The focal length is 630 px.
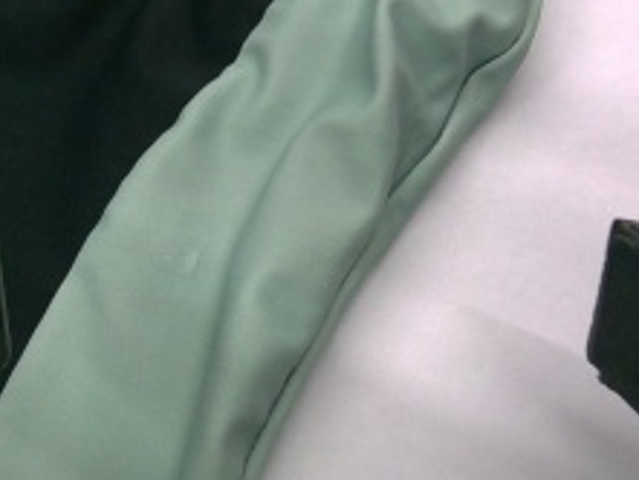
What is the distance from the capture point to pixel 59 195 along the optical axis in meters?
0.143

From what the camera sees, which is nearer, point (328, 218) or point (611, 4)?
point (328, 218)

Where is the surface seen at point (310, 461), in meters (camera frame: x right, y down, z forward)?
(-0.002, 0.039, 0.114)

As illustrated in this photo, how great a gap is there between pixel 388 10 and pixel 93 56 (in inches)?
3.21

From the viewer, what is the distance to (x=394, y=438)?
0.382ft

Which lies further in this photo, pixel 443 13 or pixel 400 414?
pixel 443 13

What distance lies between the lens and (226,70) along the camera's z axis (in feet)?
0.504

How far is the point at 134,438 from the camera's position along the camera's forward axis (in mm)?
116

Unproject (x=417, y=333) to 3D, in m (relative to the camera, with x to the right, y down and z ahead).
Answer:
(0.018, 0.018, 0.126)

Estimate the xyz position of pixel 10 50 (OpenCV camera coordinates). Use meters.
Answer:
(-0.089, -0.054, 0.167)

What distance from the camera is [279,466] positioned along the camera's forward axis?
0.114 meters

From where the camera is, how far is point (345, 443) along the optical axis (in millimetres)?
116

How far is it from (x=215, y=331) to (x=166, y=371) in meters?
0.012

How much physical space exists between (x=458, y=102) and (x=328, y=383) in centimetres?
6.9

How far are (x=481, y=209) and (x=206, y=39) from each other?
8.3 centimetres

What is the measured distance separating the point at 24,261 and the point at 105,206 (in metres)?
0.022

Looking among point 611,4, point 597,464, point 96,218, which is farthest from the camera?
point 611,4

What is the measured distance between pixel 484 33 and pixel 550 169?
3.3 cm

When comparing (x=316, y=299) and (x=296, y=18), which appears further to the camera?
(x=296, y=18)

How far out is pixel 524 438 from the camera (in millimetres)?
116

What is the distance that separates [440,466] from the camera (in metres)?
0.114

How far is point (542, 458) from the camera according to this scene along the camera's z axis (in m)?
0.114

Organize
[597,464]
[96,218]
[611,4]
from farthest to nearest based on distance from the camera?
[611,4], [96,218], [597,464]
